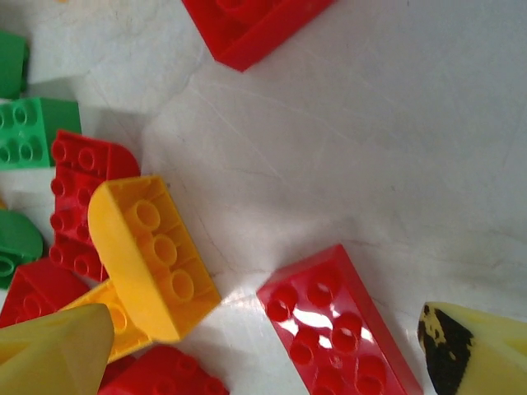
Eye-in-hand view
For the longest reach from an image edge to the orange lego at (x=146, y=251), should the arm enter from the right or left edge?
1: left
2: right
Answer:
2: right
A tray lid slides in from the camera's right side. Which is hidden last: the green brick at (x=31, y=121) or the orange lego at (x=146, y=251)?
1: the orange lego
2: the green brick
Answer:
2: the green brick
Would panning the wrist camera slightly right bring the green brick at (x=31, y=121) nearer the image centre?
1: no
2: yes
Answer:
1: no
